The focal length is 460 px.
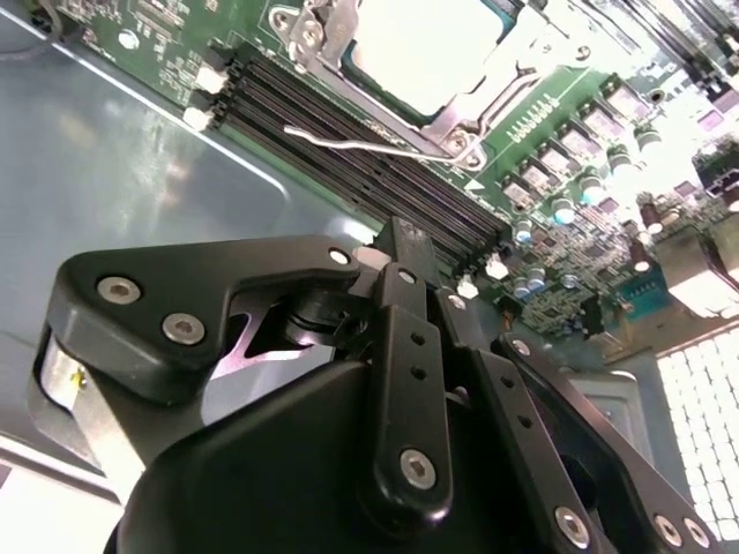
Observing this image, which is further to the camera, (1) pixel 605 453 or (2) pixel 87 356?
(1) pixel 605 453

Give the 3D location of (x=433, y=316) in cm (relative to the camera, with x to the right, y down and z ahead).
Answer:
(1.7, 1.1, 12.0)

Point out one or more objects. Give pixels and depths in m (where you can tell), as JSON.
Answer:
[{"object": "thin wire lever", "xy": [370, 146]}, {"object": "cpu", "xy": [425, 47], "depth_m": 0.162}]

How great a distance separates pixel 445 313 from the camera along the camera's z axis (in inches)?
4.66

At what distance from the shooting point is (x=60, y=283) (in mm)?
68

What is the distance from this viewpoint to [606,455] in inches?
3.65

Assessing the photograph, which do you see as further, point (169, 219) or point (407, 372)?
point (169, 219)

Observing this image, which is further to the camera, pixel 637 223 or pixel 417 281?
pixel 637 223

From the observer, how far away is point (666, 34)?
14.9cm

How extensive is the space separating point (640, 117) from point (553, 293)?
103 mm

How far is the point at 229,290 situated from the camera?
0.085 m

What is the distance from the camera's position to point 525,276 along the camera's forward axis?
240 millimetres

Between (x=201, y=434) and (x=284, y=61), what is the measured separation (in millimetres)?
165

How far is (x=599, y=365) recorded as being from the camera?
9.17 inches

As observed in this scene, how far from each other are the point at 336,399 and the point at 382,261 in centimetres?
6.0

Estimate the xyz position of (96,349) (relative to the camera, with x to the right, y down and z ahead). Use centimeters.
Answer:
(-4.1, 1.1, 6.8)

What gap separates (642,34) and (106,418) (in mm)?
185

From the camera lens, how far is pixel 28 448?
0.376ft
